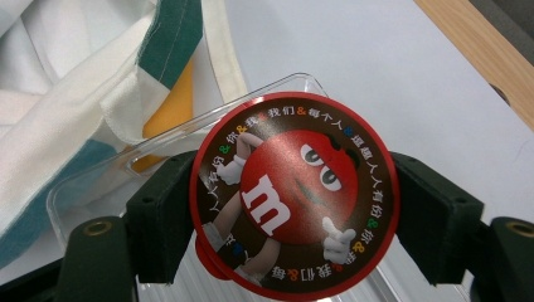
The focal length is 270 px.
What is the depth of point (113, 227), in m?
0.064
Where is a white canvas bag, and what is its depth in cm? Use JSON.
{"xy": [69, 95], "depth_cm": 16.5}
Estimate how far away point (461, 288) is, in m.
0.204
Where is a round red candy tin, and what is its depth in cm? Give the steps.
Pixel: (294, 195)
Endpoints: (190, 196), (398, 196)
Apparent size = 398 - 190 = 208 px
Physical size ~ 6.2 cm
Distance from the camera = focal length * physical size / apparent size = 270 * 6.2 / 208 = 8.0 cm
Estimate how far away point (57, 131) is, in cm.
15.9
